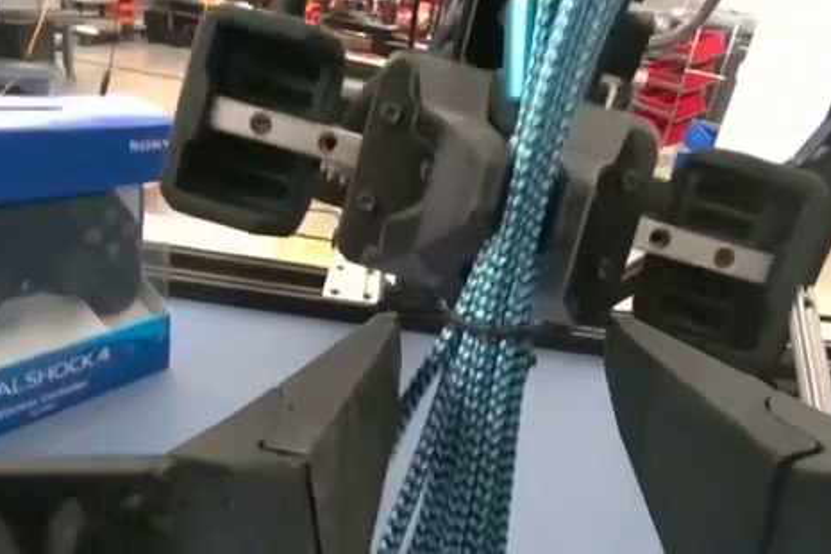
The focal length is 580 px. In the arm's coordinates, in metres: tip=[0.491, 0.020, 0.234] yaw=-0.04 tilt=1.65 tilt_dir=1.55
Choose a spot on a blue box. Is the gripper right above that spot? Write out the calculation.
Blue box: pixel (25, 318)
Going straight down, the gripper lands at: (507, 340)
Gap right in the picture: about -0.268 m
Gap up in the picture: about 0.243 m
Picture right, in the arm's axes = (cos(yaw), sin(yaw)) = (cos(-0.04), sin(-0.04)) = (0.999, -0.040)
Picture up, in the arm's axes = (-sin(yaw), cos(yaw)) = (0.040, 0.999)
Move = gap right * picture right + gap up * picture up = -0.268 * (0.999, -0.040) + 0.243 * (0.040, 0.999) = (-0.258, 0.253) m
Target = tip + move = (0.491, 0.020) + (-0.258, 0.253) = (0.233, 0.273) m
Length of the move = sqrt((-0.258)^2 + 0.253^2) = 0.361 m
Lined up (within 0.02 m)? 0.361 >= 0.02, so no
